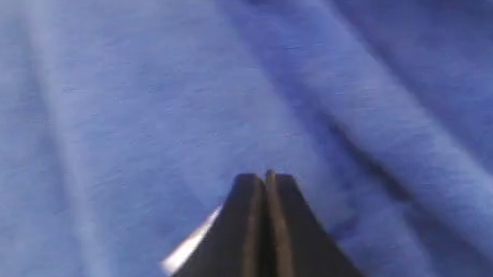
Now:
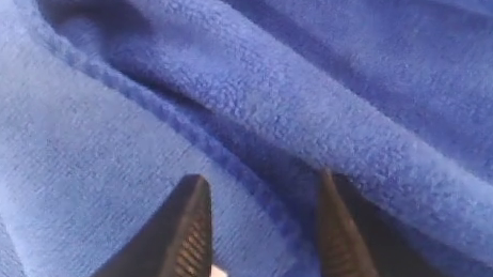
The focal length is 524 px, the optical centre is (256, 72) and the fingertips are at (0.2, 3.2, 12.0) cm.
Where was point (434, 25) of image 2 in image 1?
[470, 26]
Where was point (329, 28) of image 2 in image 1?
[378, 11]
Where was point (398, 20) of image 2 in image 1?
[439, 16]
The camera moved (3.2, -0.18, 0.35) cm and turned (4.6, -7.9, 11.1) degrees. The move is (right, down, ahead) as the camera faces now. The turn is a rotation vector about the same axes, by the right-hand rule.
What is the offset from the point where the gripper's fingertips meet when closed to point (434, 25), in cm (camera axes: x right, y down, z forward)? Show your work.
Same point in image 1: (470, 26)
Lens distortion: small
Without the rotation = (470, 26) rotated by (-4.6, 7.9, -11.1) degrees = (548, 16)
Shift in x = 548 − 434 = 114 px
Pixels from centre = 548 − 256 = 292 px
Depth = (focal length × move right − pixels from centre × move ahead) / shift = (524 × 3.2 − 292 × 0.35) / 114 = (1676.8 − 102.2) / 114 = 1574.6 / 114 = 13.8 cm
Right of the camera = (x − centre x) × depth / focal length = (434 − 256) × 13.8 / 524 = 4.7 cm
Down from the camera = (y − centre y) × depth / focal length = (25 − 72) × 13.8 / 524 = -1.2 cm
From the fingertips = (right, down, depth) − fingertips = (4.7, -1.2, 13.8) − (0.2, 3.2, 12.0) = (4.5, -4.4, 1.8) cm
Between the fingers? no
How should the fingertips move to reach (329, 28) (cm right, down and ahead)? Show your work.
Same point in image 1: (378, 11)
Lens distortion: small
Without the rotation = (378, 11) rotated by (-4.6, 7.9, -11.1) degrees = (445, 21)
Shift in x = 445 − 329 = 116 px
Pixels from centre = 445 − 256 = 189 px
Depth = (focal length × move right − pixels from centre × move ahead) / shift = (524 × 3.2 − 189 × 0.35) / 116 = (1676.8 − 66.15) / 116 = 1610.65 / 116 = 13.9 cm
Right of the camera = (x − centre x) × depth / focal length = (329 − 256) × 13.9 / 524 = 1.9 cm
Down from the camera = (y − centre y) × depth / focal length = (28 − 72) × 13.9 / 524 = -1.2 cm
From the fingertips = (right, down, depth) − fingertips = (1.9, -1.2, 13.9) − (0.2, 3.2, 12.0) = (1.7, -4.4, 1.9) cm
Between the fingers? no
